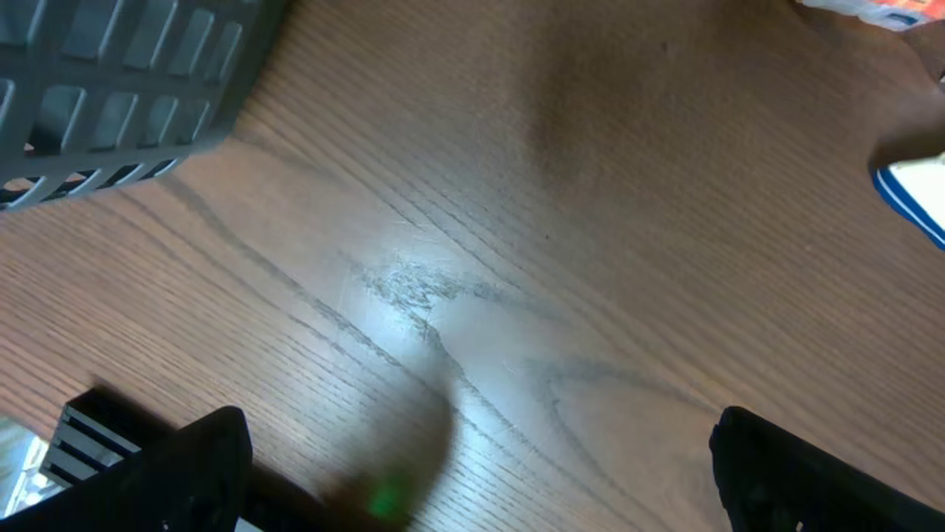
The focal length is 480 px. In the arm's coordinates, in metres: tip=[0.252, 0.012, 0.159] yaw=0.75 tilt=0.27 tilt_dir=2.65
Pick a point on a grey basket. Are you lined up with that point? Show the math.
Grey basket: pixel (129, 73)
Where the gripper would land: (502, 268)
Error right in the picture ≈ -0.123 m
Error up in the picture ≈ 0.083 m
Picture right, in the arm's axes = (cos(yaw), sin(yaw)) = (cos(0.75), sin(0.75)) = (0.732, 0.682)
Picture up, in the arm's axes = (-sin(yaw), cos(yaw)) = (-0.682, 0.732)
Move = error right · picture right + error up · picture up = -0.123 · (0.732, 0.682) + 0.083 · (-0.682, 0.732) = (-0.147, -0.023) m
New position = tip + move = (0.252, 0.012) + (-0.147, -0.023) = (0.105, -0.011) m
Distance to move = √((-0.147)² + (-0.023)²) = 0.149 m
Lined up (within 0.02 m)? 0.149 ≥ 0.02, so no
